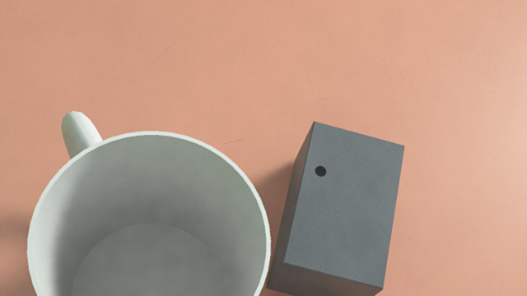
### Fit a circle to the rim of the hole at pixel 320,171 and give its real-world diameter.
5 mm

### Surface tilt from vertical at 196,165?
1°

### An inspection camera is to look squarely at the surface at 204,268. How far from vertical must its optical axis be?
0°

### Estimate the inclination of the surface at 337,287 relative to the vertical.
0°

